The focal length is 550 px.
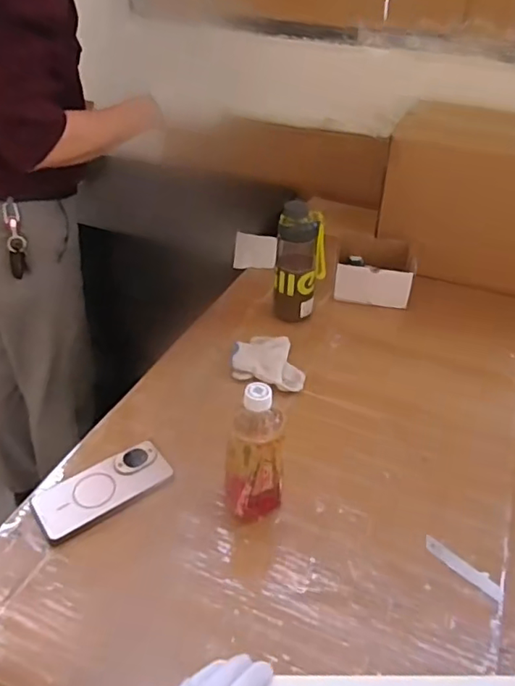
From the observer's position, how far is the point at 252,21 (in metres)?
1.474

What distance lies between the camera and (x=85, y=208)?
179.0cm

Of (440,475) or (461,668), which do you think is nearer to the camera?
(461,668)

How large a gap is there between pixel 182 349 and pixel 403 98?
93.2 cm

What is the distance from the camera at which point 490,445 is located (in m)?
0.787

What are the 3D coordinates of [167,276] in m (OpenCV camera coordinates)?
(-0.262, -0.197, 1.634)

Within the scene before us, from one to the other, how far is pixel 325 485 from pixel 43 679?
1.213ft

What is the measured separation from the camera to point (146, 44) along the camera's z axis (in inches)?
61.05

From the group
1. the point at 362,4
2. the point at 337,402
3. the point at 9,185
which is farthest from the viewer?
the point at 362,4

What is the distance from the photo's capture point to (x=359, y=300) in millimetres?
1087

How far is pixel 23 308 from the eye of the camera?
1.115m

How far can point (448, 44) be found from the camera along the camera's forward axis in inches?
50.67

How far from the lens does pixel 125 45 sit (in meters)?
1.568

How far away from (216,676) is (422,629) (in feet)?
0.718

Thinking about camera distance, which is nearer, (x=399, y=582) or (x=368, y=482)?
(x=399, y=582)

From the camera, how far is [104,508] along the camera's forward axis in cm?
70.1

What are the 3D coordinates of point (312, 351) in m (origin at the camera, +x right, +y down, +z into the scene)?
(0.098, 0.015, 0.975)

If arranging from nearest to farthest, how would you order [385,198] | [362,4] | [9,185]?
[9,185], [385,198], [362,4]

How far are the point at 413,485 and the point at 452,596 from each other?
5.99 inches

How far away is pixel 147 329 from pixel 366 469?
3.552ft

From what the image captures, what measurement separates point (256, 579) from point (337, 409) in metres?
0.296

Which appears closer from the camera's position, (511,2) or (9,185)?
(9,185)

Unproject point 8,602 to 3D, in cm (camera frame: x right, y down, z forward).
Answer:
(-26.3, 27.4, 61.8)
